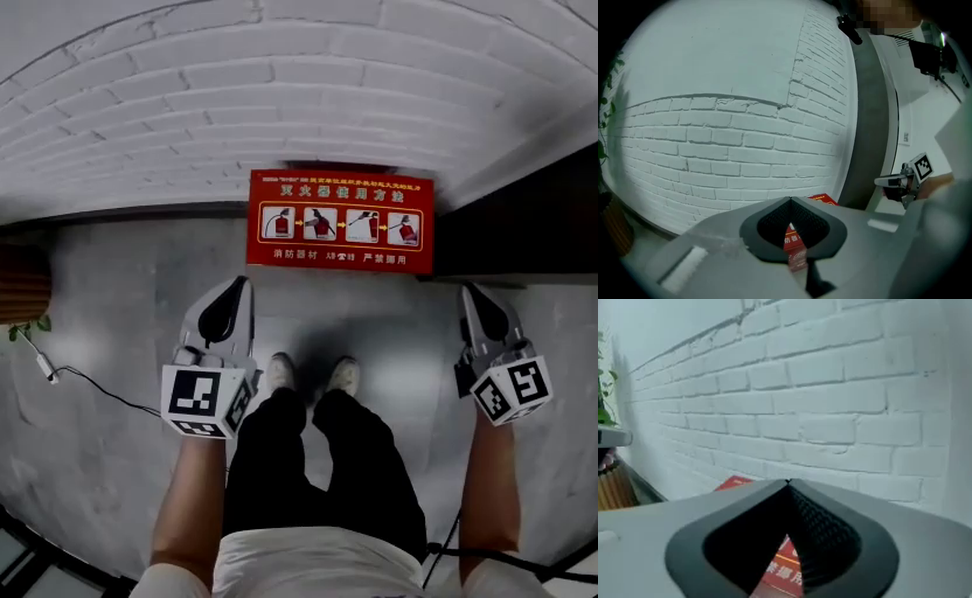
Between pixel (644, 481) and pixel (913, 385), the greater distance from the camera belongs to pixel (644, 481).
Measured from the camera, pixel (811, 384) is 355 mm away.
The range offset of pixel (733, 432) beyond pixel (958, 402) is 324 mm.
